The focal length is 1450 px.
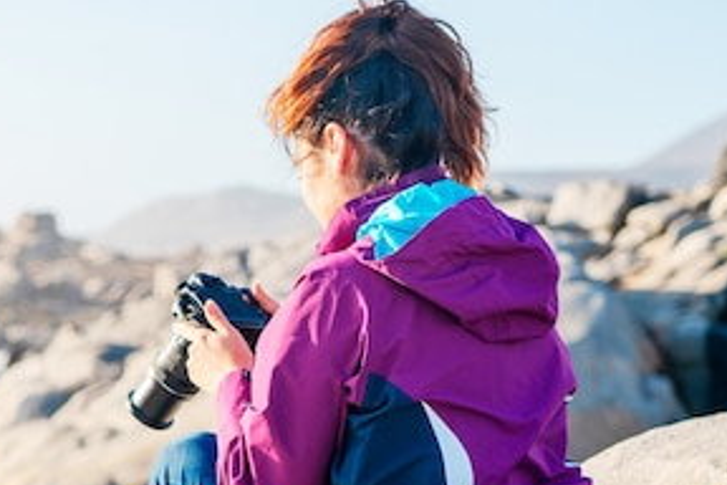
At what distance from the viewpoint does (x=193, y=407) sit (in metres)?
13.2

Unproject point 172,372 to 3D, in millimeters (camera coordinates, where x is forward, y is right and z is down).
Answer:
(4318, -571, 391)

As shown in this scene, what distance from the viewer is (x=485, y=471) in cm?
368

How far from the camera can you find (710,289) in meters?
16.5

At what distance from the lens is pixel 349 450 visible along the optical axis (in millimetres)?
3579

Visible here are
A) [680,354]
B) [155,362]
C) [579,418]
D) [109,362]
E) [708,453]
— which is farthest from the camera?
[109,362]

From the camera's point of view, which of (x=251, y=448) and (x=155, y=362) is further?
(x=155, y=362)

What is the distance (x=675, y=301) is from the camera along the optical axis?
52.0 feet

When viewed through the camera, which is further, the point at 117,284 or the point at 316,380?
the point at 117,284

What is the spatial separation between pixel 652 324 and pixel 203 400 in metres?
4.83

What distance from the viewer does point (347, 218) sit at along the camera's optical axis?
3690 millimetres

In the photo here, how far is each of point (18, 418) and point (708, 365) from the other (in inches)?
344

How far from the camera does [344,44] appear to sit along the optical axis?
3879mm

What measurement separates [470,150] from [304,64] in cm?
51

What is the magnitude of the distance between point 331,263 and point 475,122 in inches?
26.9

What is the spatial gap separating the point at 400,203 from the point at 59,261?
76.3m

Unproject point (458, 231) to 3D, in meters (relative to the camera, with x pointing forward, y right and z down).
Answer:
(3.58, 0.23, -0.03)

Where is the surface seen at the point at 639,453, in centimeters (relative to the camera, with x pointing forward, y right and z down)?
(610, 113, 87)

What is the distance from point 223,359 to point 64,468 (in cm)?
991

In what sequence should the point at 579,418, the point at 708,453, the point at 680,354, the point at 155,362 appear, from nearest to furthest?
the point at 155,362 → the point at 708,453 → the point at 579,418 → the point at 680,354

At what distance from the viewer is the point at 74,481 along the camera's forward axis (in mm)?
13091

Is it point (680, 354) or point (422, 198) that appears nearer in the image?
point (422, 198)

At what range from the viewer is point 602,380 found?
12672mm
